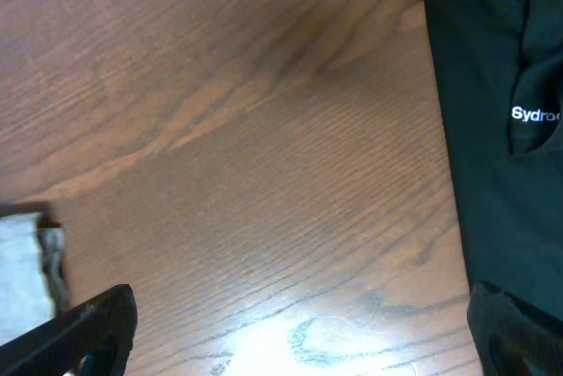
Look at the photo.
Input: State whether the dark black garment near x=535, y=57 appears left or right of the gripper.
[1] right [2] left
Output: 1
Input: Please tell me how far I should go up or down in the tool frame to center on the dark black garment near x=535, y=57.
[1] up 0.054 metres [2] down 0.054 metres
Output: 1
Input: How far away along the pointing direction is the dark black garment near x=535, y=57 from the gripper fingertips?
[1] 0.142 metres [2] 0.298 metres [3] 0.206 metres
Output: 3
